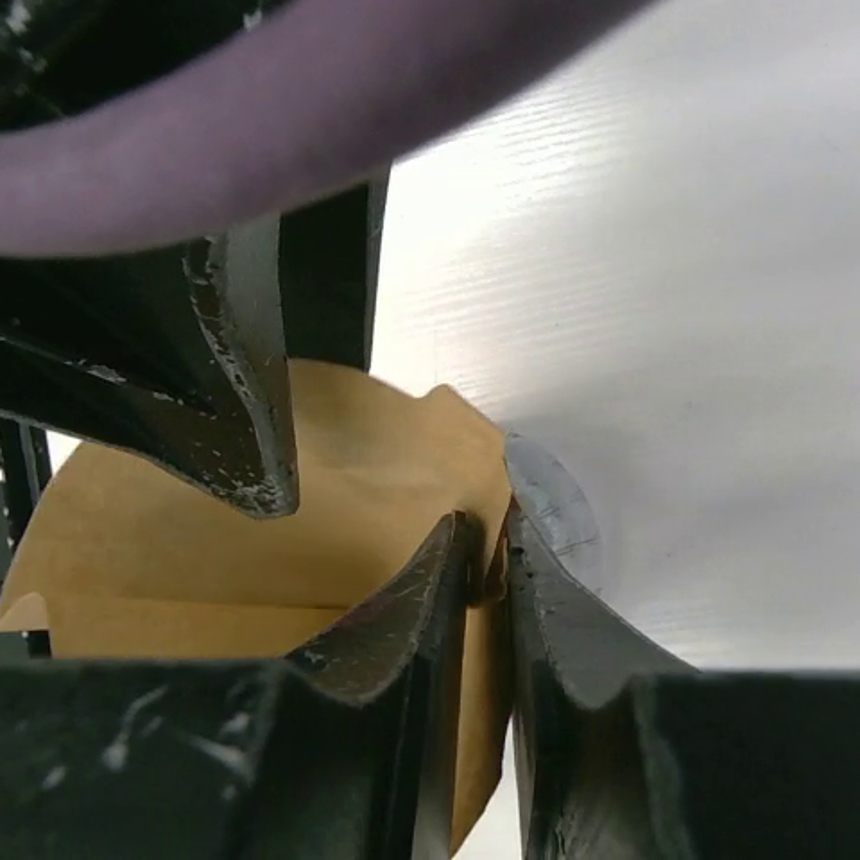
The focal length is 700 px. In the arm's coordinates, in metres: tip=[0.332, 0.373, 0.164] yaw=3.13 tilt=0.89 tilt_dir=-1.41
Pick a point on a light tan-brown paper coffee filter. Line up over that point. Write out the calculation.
Light tan-brown paper coffee filter: pixel (133, 565)
Where the gripper would land: (562, 485)
Offset right in the image ≈ -0.078 m
Offset up in the image ≈ -0.009 m
Image right, in the arm's axes = (cos(yaw), sin(yaw)) = (cos(3.13), sin(3.13)) = (-1.000, 0.012)
Image up, in the arm's axes = (-sin(yaw), cos(yaw)) = (-0.012, -1.000)
Move = offset right × image right + offset up × image up = -0.078 × (-1.000, 0.012) + (-0.009) × (-0.012, -1.000) = (0.078, 0.008) m
Target = tip + move = (0.332, 0.373) + (0.078, 0.008) = (0.410, 0.381) m
Distance to move = √(0.078² + 0.008²) = 0.078 m
Already lined up (within 0.02 m)? 0.078 ≥ 0.02, so no
